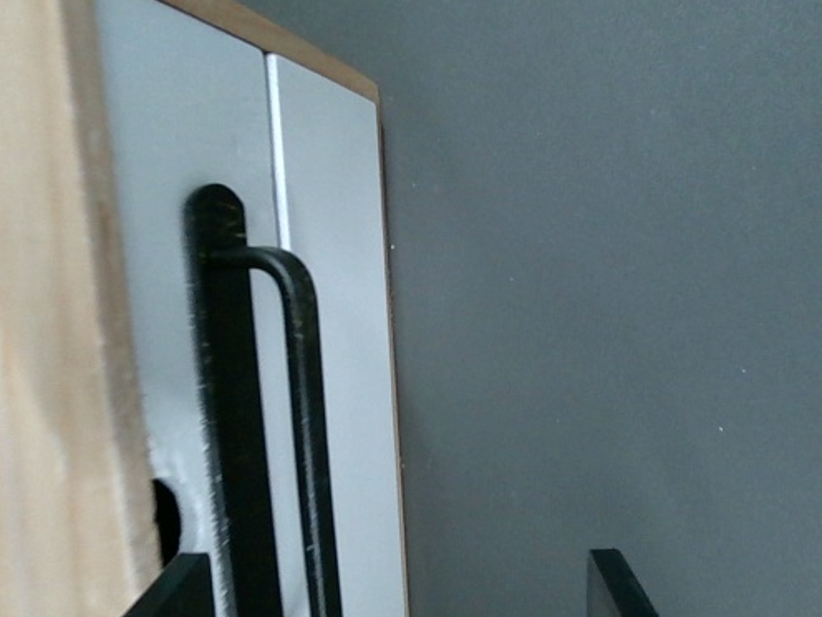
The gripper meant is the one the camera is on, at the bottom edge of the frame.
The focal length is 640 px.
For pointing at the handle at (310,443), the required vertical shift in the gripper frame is up.
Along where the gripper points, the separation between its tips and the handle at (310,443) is 4.9 cm.
